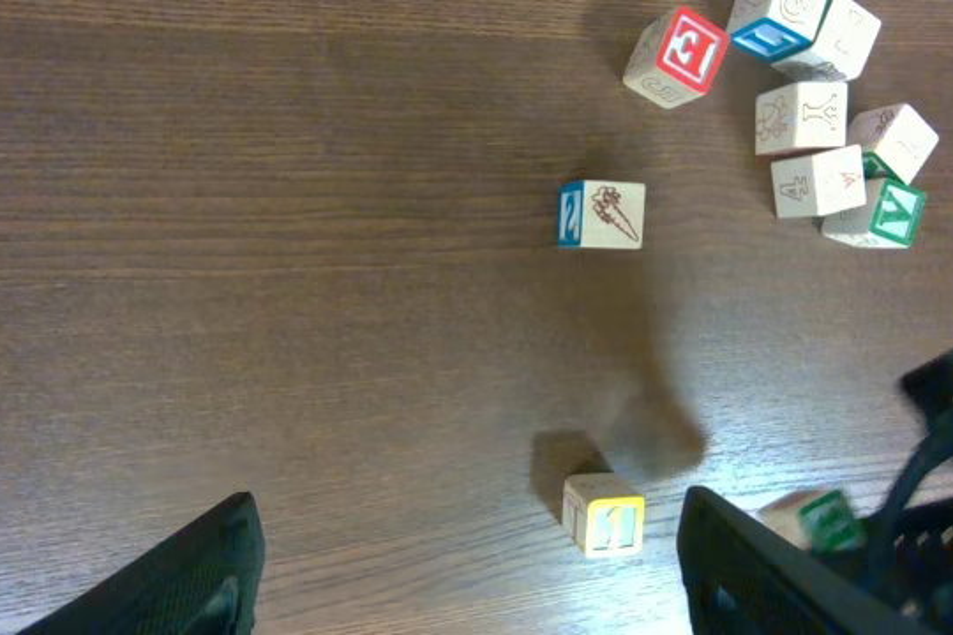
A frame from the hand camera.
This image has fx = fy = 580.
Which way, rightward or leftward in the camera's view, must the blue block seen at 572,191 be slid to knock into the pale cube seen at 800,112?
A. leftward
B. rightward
B

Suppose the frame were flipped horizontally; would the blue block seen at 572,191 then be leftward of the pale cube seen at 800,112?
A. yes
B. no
B

